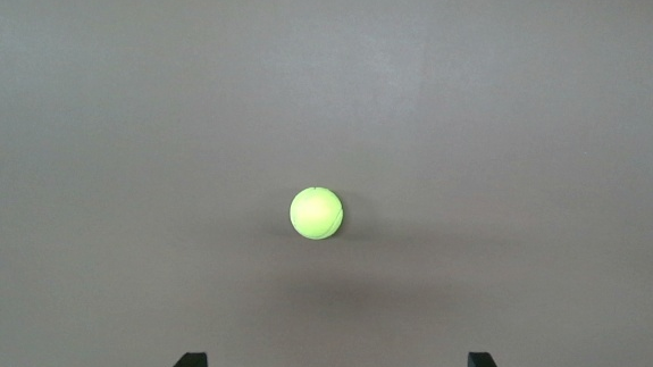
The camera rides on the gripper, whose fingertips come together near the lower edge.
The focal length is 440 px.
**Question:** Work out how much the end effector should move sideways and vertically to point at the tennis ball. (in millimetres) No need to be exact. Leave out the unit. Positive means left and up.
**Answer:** (+52, +9)

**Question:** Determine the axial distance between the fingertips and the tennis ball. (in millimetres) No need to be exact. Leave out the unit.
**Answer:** 372

